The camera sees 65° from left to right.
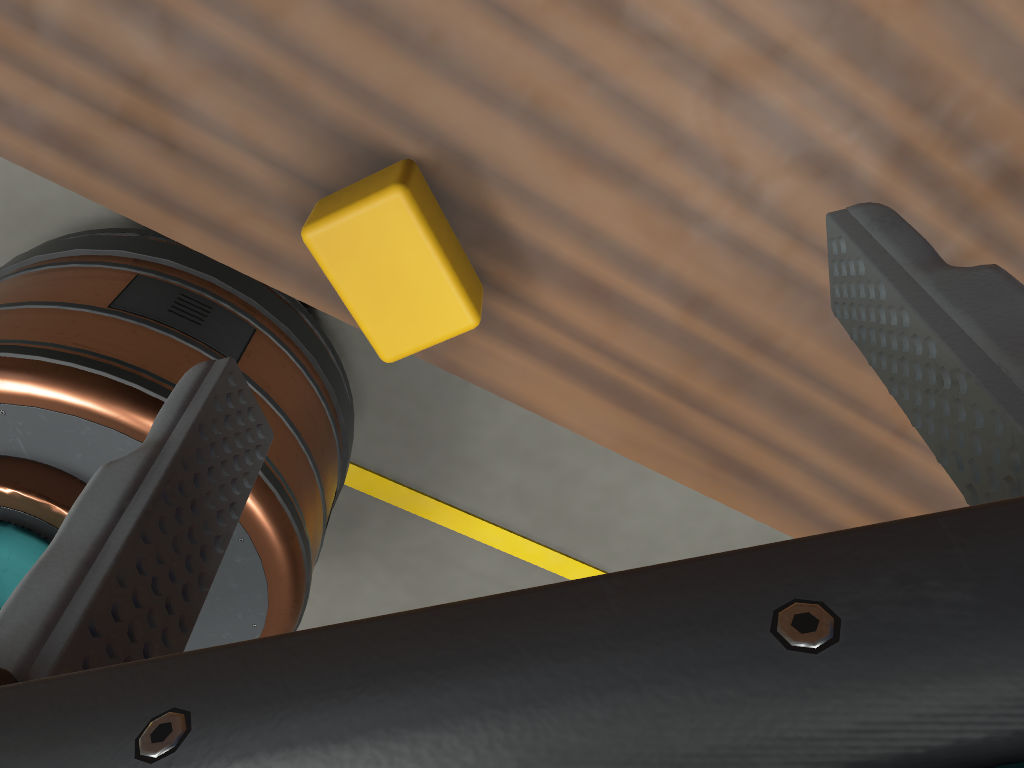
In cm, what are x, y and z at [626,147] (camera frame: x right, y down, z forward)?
(4.1, -8.4, 28.7)

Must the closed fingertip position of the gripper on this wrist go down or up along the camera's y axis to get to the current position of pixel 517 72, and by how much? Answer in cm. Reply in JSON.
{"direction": "up", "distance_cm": 9.6}

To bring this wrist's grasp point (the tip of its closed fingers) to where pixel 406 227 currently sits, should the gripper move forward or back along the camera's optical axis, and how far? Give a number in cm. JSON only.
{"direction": "forward", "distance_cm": 11.8}

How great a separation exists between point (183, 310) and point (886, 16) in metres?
0.922

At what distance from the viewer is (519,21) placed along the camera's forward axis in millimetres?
265

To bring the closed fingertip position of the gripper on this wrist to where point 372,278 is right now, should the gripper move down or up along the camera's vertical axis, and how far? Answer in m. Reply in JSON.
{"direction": "up", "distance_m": 0.027}

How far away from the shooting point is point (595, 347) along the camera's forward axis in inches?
13.08

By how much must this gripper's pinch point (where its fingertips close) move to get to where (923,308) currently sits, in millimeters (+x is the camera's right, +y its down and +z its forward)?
(52, 0, -44)

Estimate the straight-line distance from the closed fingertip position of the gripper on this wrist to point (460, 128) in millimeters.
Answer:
155

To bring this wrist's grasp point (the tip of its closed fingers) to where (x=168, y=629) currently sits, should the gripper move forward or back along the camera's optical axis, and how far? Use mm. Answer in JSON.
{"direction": "back", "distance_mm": 36}

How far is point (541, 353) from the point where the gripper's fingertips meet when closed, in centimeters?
18.2

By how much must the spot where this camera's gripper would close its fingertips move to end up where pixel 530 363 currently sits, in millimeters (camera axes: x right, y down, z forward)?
(5, 1, 184)

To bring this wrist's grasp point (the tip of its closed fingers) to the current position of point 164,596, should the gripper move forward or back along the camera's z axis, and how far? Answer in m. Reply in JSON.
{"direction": "back", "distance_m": 0.034}

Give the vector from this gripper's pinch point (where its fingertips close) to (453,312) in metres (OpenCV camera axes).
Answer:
(-0.024, -0.016, 0.135)

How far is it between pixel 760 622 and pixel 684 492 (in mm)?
1469

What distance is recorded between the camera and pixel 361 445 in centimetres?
143.1

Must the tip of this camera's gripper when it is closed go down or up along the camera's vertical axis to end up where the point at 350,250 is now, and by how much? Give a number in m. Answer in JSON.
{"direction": "up", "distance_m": 0.036}

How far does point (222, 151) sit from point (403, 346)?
0.095 metres

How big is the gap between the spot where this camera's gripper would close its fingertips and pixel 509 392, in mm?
193

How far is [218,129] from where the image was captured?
0.285 m
